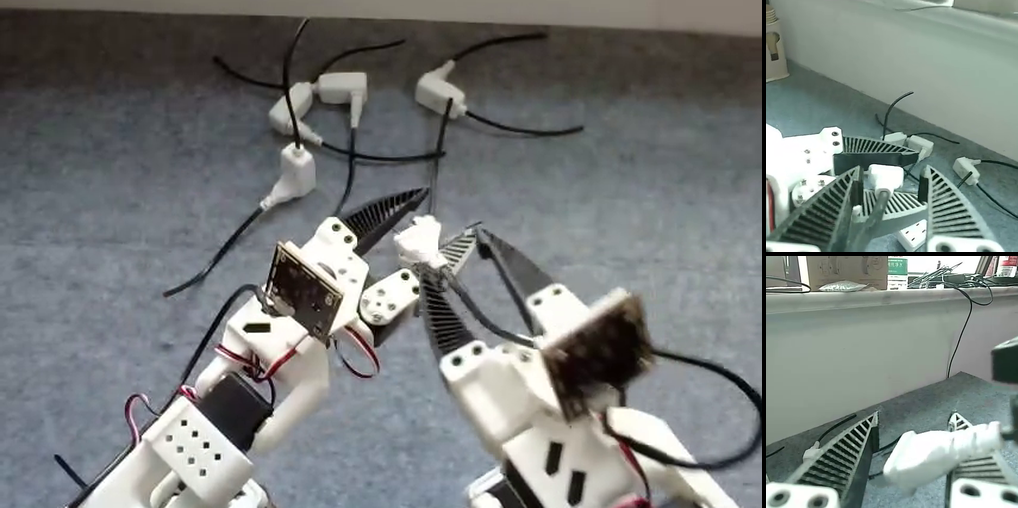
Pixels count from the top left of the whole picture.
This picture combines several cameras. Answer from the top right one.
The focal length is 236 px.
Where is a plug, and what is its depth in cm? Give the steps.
Location: (885, 176)
Edges: (868, 179), (902, 183)
Size in pixels = √((902 − 868)² + (183 − 179)²) = 34 px
Physical size ≈ 2.4 cm
Depth = focal length × physical size ÷ size in pixels = 236 × 2.4 ÷ 34 = 16.7 cm
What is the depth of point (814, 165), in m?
0.15
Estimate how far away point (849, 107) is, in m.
0.57
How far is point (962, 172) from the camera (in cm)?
44.8
